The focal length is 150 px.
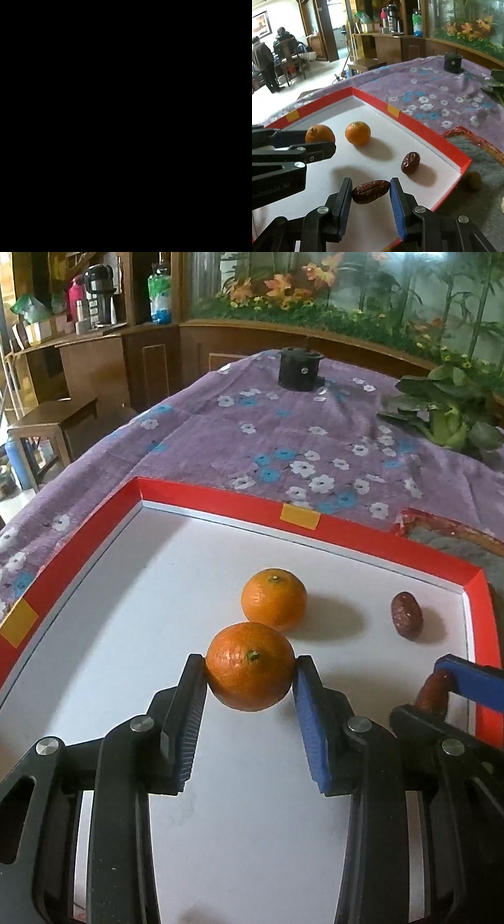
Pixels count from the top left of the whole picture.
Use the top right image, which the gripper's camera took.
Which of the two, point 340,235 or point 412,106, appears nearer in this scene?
point 340,235

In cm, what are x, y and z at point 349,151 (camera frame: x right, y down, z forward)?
(-3.8, 3.4, 18.9)

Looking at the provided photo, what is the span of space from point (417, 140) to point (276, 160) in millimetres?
172

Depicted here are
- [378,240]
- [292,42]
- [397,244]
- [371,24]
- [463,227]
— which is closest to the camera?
[463,227]

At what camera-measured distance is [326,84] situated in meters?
2.247

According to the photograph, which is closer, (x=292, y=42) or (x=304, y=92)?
(x=304, y=92)

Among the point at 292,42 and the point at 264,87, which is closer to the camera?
the point at 292,42

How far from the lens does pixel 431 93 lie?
31.1 cm

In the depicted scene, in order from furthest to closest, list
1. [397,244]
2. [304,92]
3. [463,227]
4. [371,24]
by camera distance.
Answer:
[371,24] > [304,92] > [397,244] > [463,227]

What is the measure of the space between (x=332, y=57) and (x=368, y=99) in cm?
372.7

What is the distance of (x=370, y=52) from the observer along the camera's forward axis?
1.996 m

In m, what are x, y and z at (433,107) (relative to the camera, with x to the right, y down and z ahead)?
(0.108, -0.037, 0.266)

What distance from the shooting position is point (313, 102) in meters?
0.261

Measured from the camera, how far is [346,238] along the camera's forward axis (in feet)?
0.346

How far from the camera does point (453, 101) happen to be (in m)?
0.285

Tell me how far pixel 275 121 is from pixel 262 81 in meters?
4.266

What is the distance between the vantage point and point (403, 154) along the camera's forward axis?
0.595 ft

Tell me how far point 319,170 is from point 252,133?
95mm

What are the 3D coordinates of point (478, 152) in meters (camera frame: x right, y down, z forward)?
(0.145, 0.032, 0.171)

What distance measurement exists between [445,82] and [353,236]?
39.0 cm

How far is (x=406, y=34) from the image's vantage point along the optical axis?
1.330m

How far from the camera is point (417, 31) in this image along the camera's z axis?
1199 millimetres

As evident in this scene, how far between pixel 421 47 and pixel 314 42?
349.1 cm
